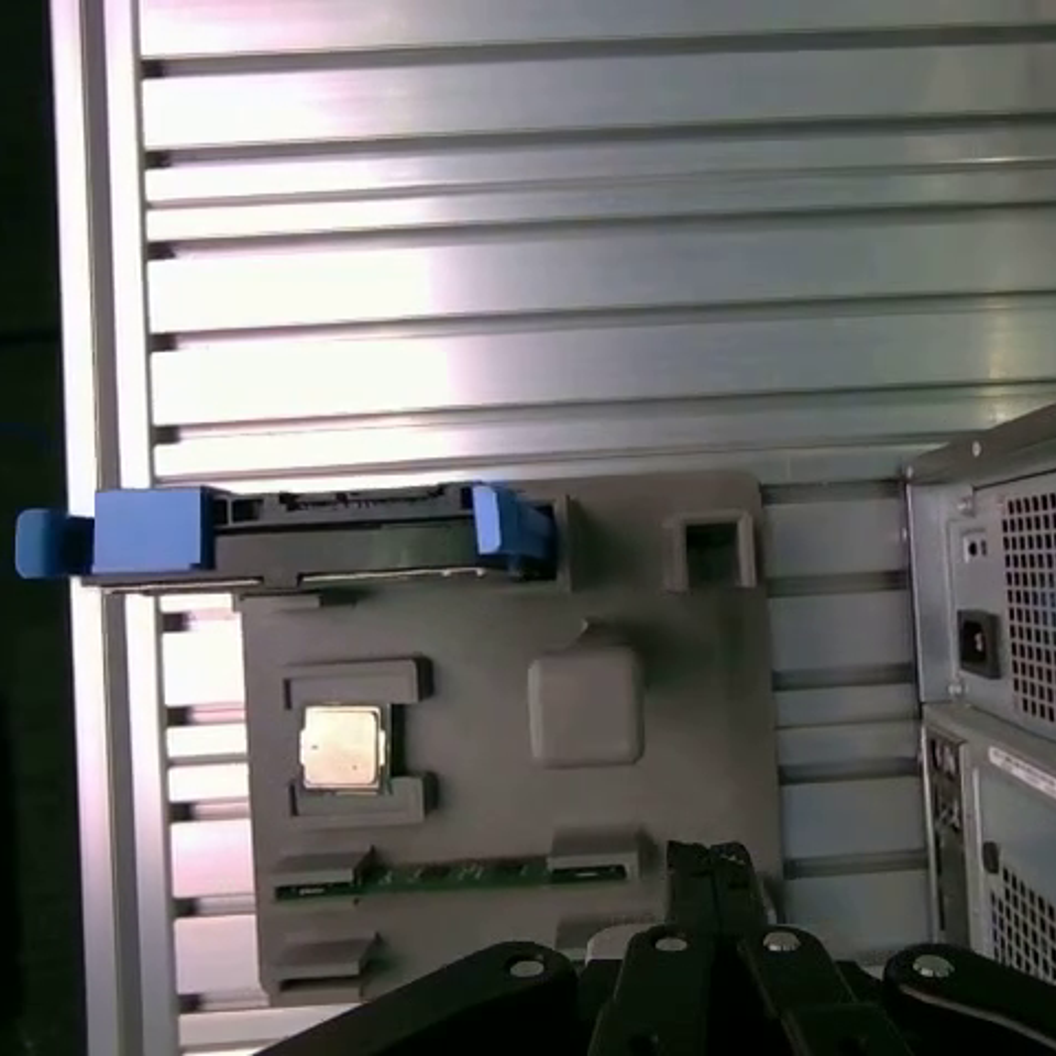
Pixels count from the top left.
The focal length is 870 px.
(1) I'm about to grab the processor chip. How wide is it, in centimetres?
Solution: Roughly 3.4 centimeters.
(2) What's the z-distance of the processor chip from the camera, in centimetres?
Solution: Roughly 34.3 centimeters.
